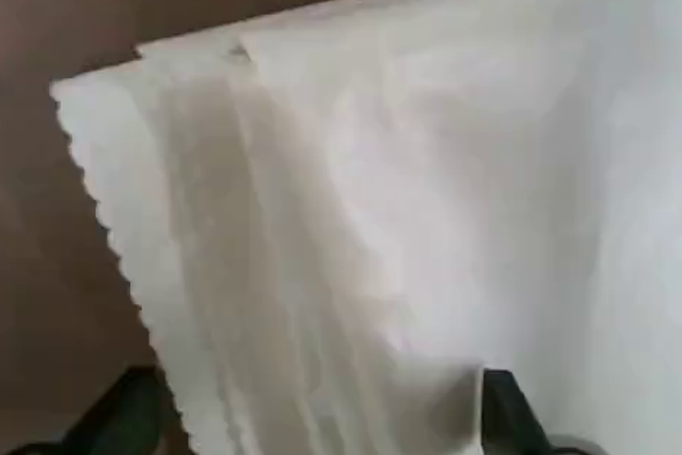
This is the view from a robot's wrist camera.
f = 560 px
Q1. What's the left-right and up-down distance between where the gripper is pointing and the cloth near <535, 167>?
1. right 5.7 cm / up 5.9 cm
2. left 5.7 cm / down 5.9 cm
3. right 5.7 cm / down 5.9 cm
4. left 5.7 cm / up 5.9 cm
A1. 1. right 5.7 cm / up 5.9 cm

Q2. What's the z-distance of the cloth near <535, 167> from the camera?
1. 15.1 cm
2. 67.0 cm
3. 31.8 cm
A2. 1. 15.1 cm

